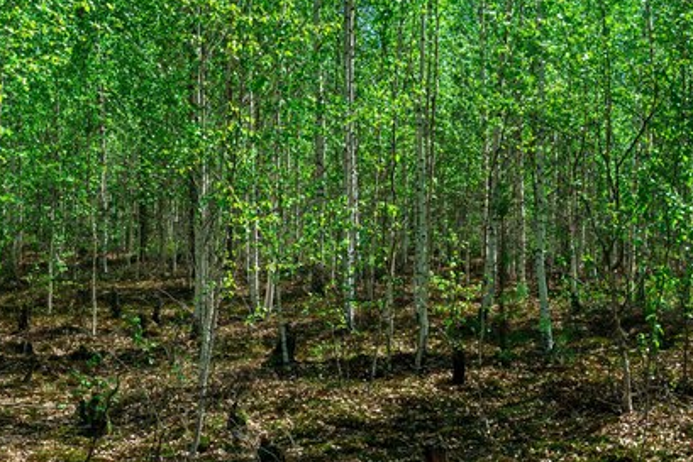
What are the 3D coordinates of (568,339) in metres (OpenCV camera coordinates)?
(6.04, 2.95, 21.95)

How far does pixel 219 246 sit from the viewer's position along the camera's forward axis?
40.7 ft

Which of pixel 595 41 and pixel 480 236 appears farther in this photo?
pixel 480 236

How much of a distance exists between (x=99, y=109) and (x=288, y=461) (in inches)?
611

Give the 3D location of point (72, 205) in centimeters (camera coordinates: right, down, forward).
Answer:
(-1414, -130, 3920)

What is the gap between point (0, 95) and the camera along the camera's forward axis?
500 inches

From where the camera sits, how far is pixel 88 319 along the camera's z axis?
2615 centimetres

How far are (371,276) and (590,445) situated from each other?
13737mm

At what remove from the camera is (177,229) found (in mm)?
40511

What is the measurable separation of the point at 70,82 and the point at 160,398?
11145mm

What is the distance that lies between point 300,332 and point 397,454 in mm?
10443

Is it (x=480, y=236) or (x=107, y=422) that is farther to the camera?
(x=480, y=236)

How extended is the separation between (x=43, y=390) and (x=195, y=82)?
9710 millimetres

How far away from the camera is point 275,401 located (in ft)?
56.3

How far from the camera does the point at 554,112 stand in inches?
706

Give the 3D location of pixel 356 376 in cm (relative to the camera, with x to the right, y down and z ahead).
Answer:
(23, 357, 1937)

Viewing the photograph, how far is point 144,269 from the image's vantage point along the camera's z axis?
37.9 m

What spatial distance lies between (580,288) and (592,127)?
20.3 feet

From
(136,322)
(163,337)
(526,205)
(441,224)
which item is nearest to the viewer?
(136,322)

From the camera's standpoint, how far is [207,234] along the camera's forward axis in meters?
12.3

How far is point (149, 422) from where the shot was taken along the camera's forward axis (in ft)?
52.3

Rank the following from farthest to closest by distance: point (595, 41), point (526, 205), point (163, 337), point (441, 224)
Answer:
point (441, 224), point (526, 205), point (163, 337), point (595, 41)

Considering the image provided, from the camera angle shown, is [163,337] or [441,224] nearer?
[163,337]
